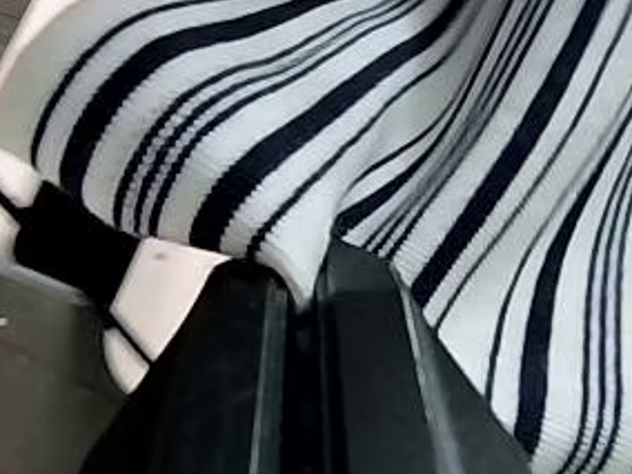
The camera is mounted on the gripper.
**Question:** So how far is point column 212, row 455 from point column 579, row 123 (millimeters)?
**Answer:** 87 mm

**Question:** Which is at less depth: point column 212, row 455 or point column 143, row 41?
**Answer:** point column 212, row 455

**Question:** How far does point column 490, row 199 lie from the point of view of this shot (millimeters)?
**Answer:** 114 mm

